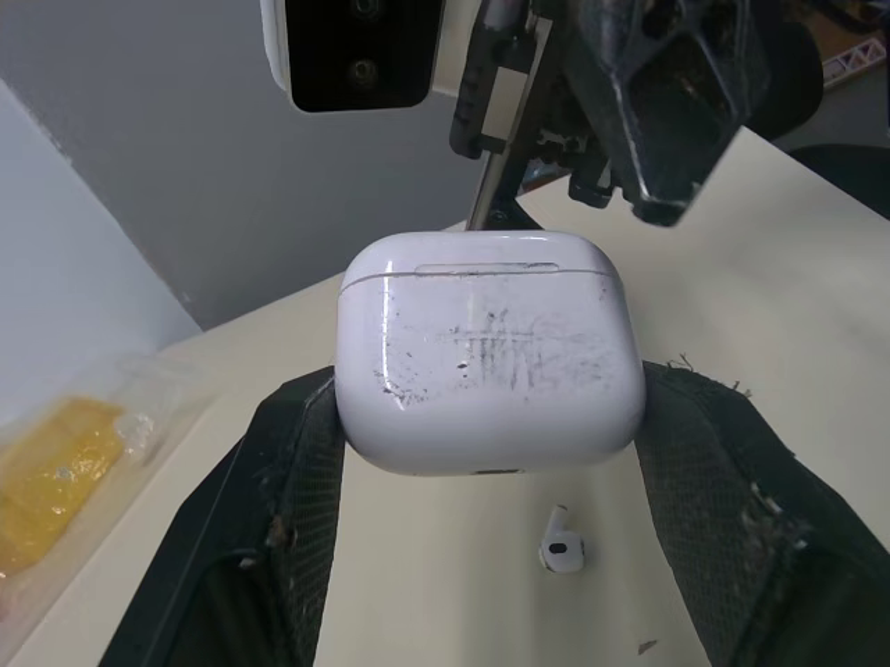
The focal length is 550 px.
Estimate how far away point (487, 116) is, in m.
0.134
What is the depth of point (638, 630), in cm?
16.8
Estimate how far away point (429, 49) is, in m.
0.142
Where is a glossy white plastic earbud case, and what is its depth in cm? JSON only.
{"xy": [487, 350], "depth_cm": 8.7}
